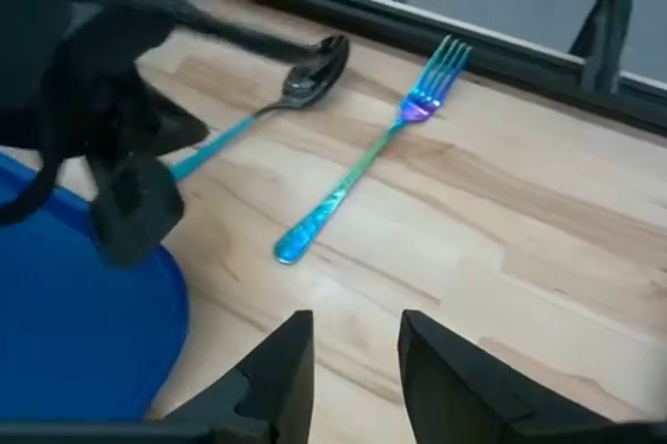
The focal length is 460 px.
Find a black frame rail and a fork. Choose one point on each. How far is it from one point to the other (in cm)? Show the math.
Black frame rail: pixel (578, 77), depth ≈ 32.2 cm
Fork: pixel (422, 102), depth ≈ 34.0 cm
Offset across the image ≈ 10.8 cm
Depth offset = 34.0 - 32.2 = 1.8 cm
Straight-line distance = sqrt(offset across the image^2 + depth offset^2) = sqrt(10.8^2 + 1.8^2) = 10.9 cm
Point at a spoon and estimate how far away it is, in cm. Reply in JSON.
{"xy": [311, 81], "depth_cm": 35.6}
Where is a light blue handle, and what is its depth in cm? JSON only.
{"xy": [192, 162], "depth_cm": 36.1}
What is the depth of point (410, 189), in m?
0.324
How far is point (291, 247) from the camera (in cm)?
31.9
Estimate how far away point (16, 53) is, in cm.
14.0
